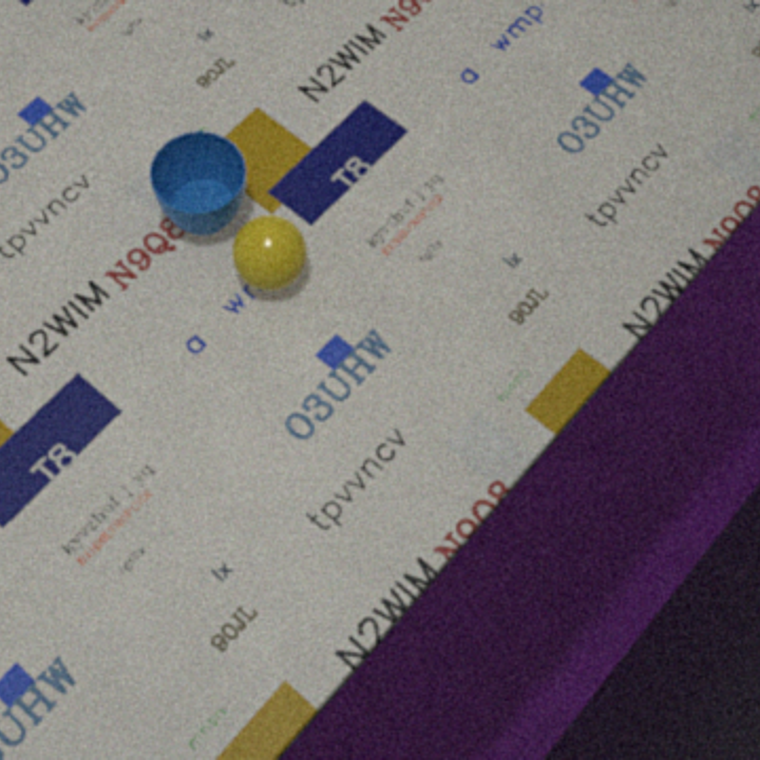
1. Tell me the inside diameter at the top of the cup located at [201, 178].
8.3 centimeters
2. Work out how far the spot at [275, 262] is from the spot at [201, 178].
14.7 centimeters
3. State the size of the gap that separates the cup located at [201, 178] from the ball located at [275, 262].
1.7 centimeters
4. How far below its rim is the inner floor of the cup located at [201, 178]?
5.8 centimeters
